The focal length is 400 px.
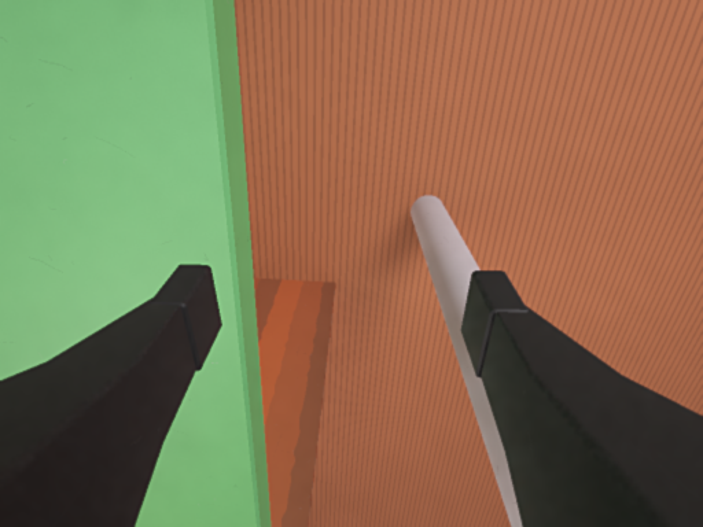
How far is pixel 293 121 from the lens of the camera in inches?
39.18

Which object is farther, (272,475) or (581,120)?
(581,120)

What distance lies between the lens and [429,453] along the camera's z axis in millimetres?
1538

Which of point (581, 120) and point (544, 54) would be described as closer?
point (544, 54)

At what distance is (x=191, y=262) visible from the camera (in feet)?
0.580

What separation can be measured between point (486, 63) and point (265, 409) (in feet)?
2.951

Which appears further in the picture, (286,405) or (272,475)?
(286,405)

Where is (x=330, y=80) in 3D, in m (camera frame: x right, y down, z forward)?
(-0.051, -0.437, 0.951)

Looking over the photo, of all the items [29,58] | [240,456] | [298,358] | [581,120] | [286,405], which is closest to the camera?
[29,58]

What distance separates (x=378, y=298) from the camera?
122.5cm

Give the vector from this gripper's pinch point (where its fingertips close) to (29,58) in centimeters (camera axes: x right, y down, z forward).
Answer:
(-11.1, -8.2, 3.9)

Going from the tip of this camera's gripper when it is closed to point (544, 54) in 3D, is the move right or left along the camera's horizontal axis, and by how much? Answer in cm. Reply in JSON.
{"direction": "right", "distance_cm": 44.6}

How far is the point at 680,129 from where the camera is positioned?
3.229 feet

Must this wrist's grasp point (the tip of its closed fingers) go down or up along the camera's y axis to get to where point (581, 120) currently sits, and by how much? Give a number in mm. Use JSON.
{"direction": "up", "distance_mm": 362}

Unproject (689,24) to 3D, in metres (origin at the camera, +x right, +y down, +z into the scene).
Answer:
(0.750, -0.531, 0.884)

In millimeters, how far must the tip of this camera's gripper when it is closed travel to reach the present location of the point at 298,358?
822

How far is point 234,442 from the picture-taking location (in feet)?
0.752

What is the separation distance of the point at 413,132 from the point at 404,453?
1.195m

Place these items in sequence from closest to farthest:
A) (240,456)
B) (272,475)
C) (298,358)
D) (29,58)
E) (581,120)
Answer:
(29,58)
(240,456)
(272,475)
(298,358)
(581,120)

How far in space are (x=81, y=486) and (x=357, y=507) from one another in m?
1.933

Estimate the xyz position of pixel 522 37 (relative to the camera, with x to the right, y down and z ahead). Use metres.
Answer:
(0.387, -0.511, 0.903)

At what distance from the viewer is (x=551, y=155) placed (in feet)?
3.345

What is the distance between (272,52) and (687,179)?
109.8 cm

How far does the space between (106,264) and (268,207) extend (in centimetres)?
94.2

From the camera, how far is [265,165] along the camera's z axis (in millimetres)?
1047

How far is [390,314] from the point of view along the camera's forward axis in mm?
1251

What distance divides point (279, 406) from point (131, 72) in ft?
2.341
